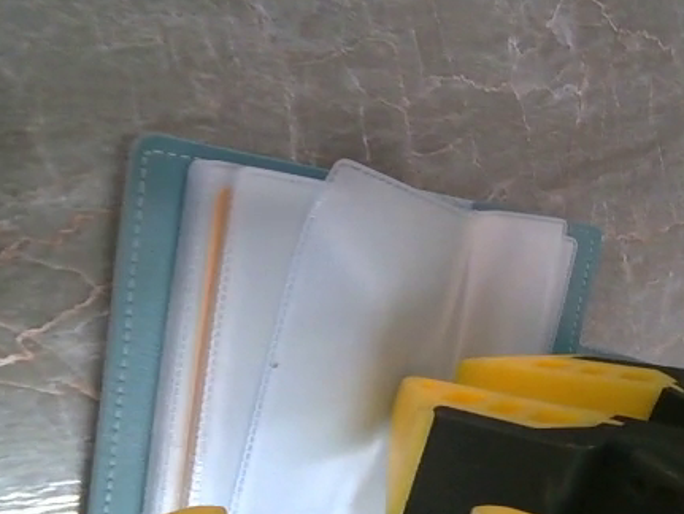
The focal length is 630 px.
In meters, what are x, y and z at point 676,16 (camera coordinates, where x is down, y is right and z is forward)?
(-0.086, 0.121, 0.230)

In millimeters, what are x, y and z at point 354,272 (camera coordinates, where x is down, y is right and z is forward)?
(4, 3, 160)

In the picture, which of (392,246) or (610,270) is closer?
(392,246)

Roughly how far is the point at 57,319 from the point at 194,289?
0.098 feet

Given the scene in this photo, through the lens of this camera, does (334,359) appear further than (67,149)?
Yes

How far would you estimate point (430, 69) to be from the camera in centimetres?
17.7

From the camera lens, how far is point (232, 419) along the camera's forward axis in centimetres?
14.9

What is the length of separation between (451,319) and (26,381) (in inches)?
4.45

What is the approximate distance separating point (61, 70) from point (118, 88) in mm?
11

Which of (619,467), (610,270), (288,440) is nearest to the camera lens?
(619,467)

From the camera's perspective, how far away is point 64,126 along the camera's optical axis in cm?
13.1

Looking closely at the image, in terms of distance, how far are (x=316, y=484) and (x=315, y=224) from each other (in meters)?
0.071

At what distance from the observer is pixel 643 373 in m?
0.163

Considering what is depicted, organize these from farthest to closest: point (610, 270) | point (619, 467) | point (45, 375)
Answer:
point (610, 270), point (45, 375), point (619, 467)

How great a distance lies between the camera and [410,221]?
0.555 ft

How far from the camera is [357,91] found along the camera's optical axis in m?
0.166

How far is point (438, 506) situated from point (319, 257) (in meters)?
0.065

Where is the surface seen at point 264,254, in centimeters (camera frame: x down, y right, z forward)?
(0.0, -1.8, 14.8)

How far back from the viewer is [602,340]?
23.8cm

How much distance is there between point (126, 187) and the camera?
139 millimetres

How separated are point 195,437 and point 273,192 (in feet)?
0.198

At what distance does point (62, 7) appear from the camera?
5.04 inches
